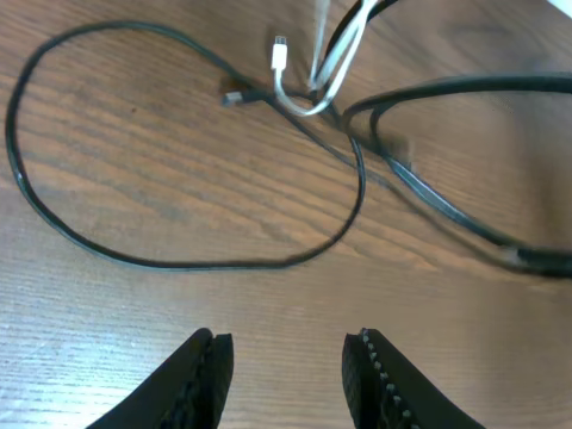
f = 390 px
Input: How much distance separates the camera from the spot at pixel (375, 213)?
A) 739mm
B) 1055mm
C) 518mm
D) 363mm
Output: D
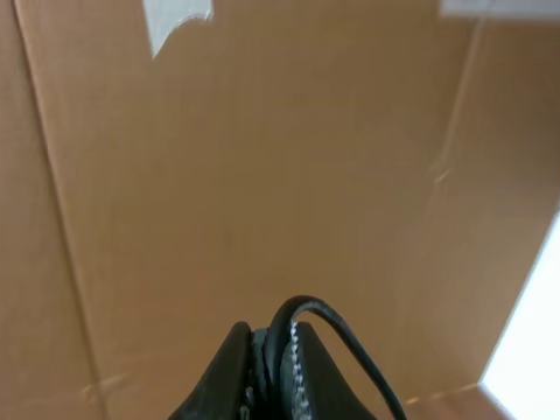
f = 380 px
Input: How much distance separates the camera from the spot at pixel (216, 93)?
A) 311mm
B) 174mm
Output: A
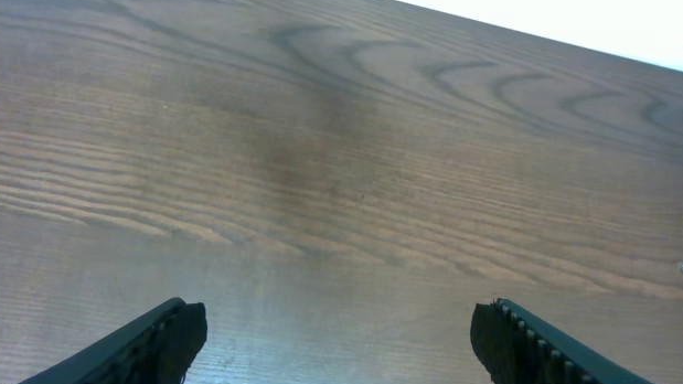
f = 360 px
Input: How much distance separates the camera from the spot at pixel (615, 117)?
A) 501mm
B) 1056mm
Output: A
